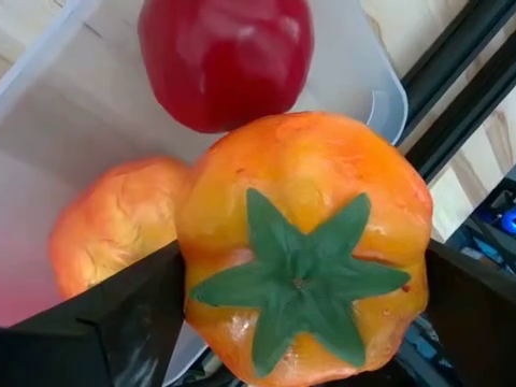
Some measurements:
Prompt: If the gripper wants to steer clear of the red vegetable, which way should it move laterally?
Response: right

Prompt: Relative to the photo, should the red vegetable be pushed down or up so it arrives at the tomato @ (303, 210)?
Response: down

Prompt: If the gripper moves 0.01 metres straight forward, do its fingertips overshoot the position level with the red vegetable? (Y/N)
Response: N

